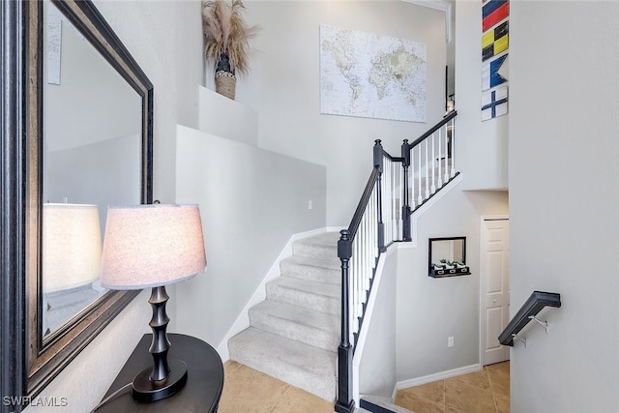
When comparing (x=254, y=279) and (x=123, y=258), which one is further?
(x=254, y=279)

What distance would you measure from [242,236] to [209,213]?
46cm

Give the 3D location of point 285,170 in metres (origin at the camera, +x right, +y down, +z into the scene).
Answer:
(-0.28, -0.42, 3.23)

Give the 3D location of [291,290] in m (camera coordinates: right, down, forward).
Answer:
(-0.17, 0.82, 2.67)

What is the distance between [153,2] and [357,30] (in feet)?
11.6

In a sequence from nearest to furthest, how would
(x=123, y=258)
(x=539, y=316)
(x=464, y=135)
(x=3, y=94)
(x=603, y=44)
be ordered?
(x=3, y=94) < (x=123, y=258) < (x=603, y=44) < (x=539, y=316) < (x=464, y=135)

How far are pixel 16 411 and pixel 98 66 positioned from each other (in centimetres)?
96

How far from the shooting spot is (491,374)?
11.5ft

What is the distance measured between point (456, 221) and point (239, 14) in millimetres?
3495

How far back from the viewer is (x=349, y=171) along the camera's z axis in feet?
14.0

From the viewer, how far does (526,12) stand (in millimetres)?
1880

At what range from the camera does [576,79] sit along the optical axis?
152 cm

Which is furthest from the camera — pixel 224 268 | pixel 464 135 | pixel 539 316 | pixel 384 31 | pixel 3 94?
pixel 384 31

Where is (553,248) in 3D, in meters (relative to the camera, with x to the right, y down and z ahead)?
(1.48, 0.25, 1.66)

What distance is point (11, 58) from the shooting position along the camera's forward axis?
545mm

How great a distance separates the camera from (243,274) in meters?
2.54

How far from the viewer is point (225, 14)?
8.77 ft

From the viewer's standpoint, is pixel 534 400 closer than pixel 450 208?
Yes

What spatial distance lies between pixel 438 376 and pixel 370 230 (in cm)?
230

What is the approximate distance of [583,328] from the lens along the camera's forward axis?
1.45 meters

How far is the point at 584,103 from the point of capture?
57.7 inches

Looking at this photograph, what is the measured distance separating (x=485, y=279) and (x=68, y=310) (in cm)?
416
